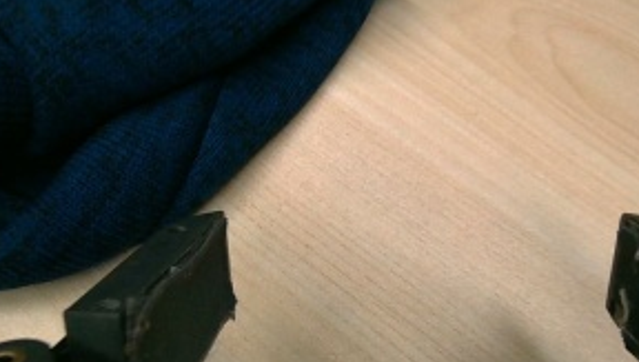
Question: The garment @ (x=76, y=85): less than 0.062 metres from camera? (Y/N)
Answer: N

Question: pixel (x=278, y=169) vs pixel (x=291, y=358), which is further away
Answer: pixel (x=278, y=169)

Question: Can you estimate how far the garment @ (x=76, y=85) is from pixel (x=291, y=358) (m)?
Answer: 0.088

